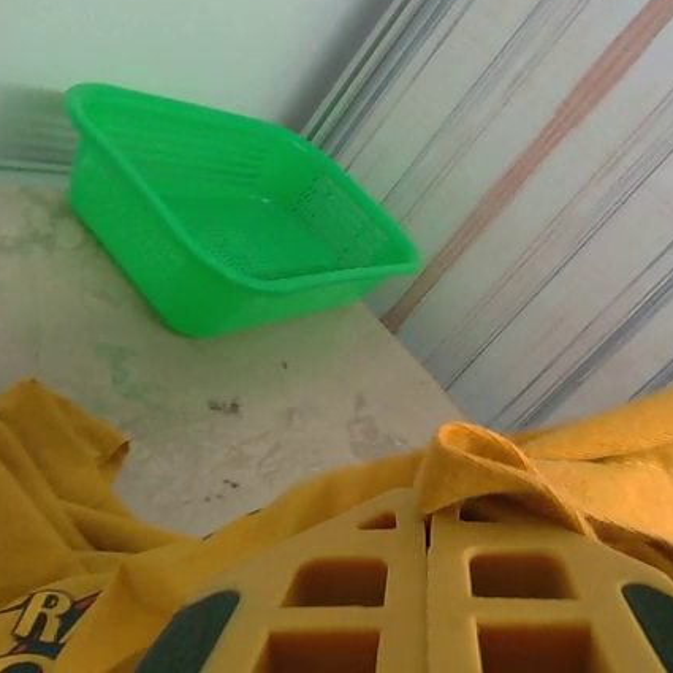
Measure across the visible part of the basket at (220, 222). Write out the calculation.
Real size ≈ 36.2 cm
Edge pixels: (69, 192), (418, 270)
Size in the image = √((418 - 69)² + (270 - 192)²) = 358 px
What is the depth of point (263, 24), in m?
0.736
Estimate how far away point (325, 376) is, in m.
0.620
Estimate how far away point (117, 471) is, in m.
0.385
